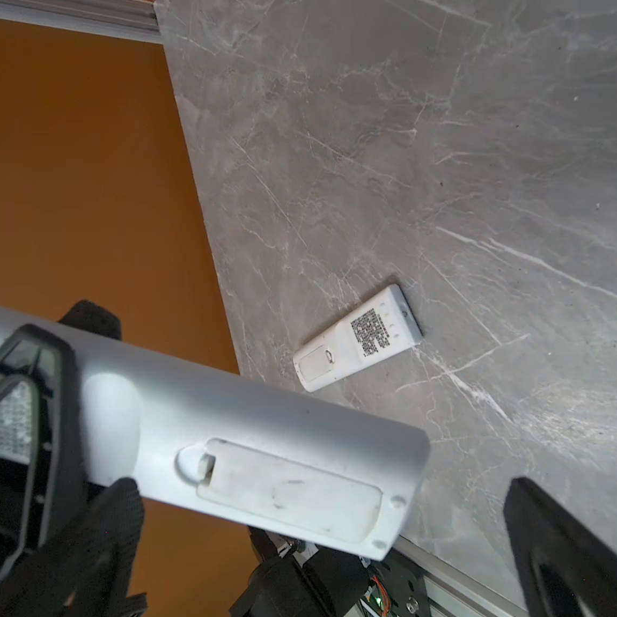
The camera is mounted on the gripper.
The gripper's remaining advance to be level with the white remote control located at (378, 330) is 19.6 cm.
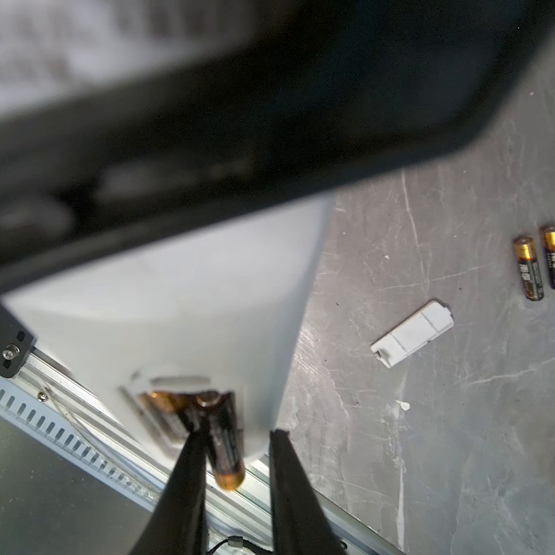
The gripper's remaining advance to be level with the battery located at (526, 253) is 13.0 cm.
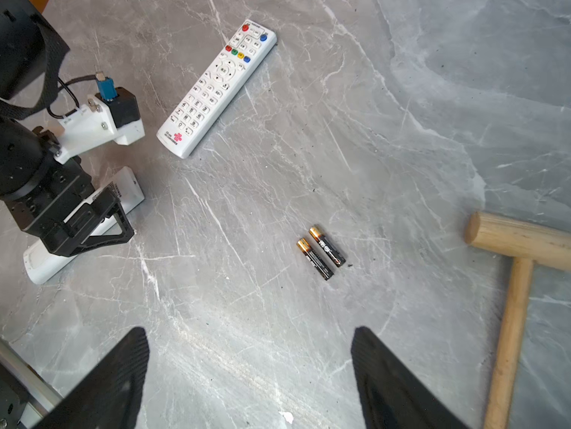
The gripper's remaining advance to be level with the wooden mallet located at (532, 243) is 9.0 cm.
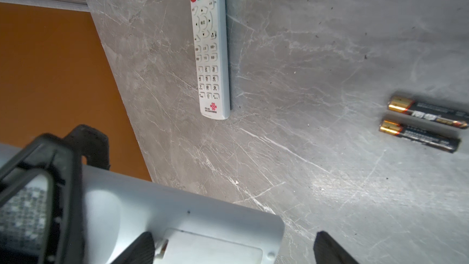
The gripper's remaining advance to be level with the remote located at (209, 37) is 18.4 cm.
